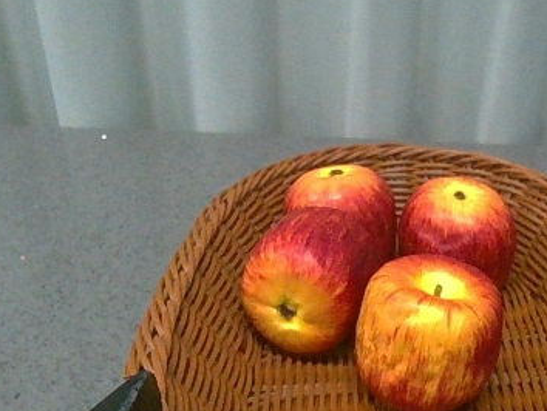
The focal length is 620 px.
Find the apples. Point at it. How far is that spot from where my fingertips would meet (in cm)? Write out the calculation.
Where the fingertips would meet: at (407, 381), depth: about 10.2 cm
Apples: at (430, 332), depth: about 25.5 cm
Ahead = object depth - fingertip depth = 25.5 - 10.2 = 15.3 cm
Right of the fingertips: about 2.3 cm
Down from the fingertips: about 1.2 cm
Distance = sqrt(ahead^2 + right^2 + down^2) = sqrt(15.3^2 + 2.3^2 + 1.2^2) = 15.5 cm
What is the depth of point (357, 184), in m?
0.354
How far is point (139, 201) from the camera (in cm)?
50.6
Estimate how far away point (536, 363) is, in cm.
32.5
